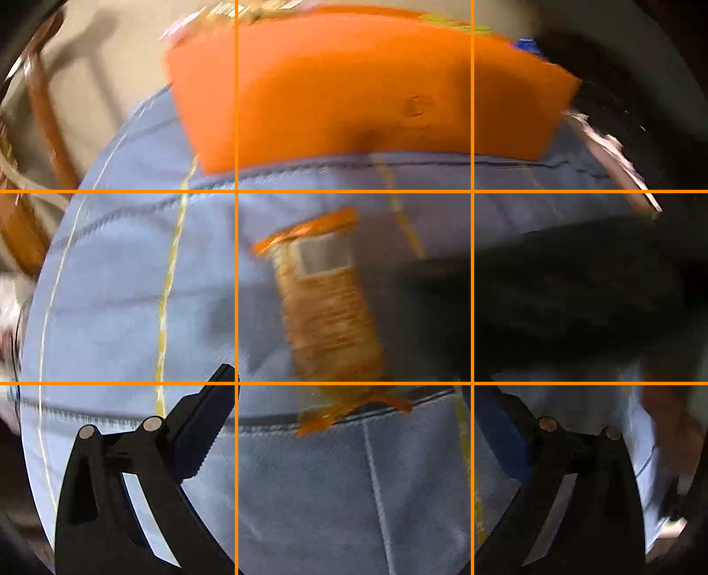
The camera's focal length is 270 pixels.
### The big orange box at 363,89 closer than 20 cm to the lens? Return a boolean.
True

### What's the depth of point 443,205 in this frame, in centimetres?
16.9 cm.

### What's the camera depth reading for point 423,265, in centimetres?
14.8 cm.

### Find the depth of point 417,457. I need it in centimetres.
10.7 cm.

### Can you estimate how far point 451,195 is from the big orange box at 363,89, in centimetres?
9.4 cm.

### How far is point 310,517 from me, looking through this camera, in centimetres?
9.2 cm.

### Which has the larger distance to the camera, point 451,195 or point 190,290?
Point 451,195.

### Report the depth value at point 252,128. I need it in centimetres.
15.2 cm.

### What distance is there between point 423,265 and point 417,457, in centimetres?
10.1 cm.

